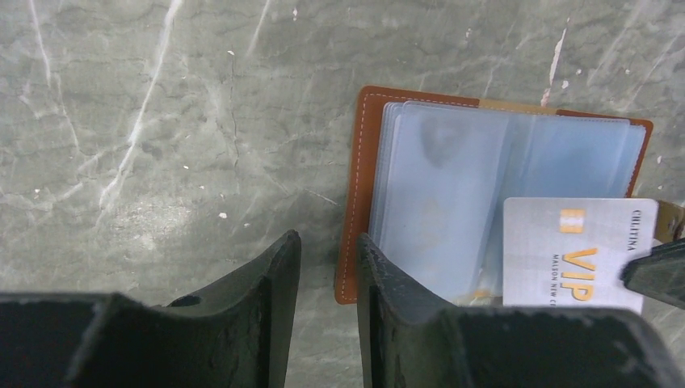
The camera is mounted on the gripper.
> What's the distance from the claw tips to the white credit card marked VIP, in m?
That's about 0.107 m.
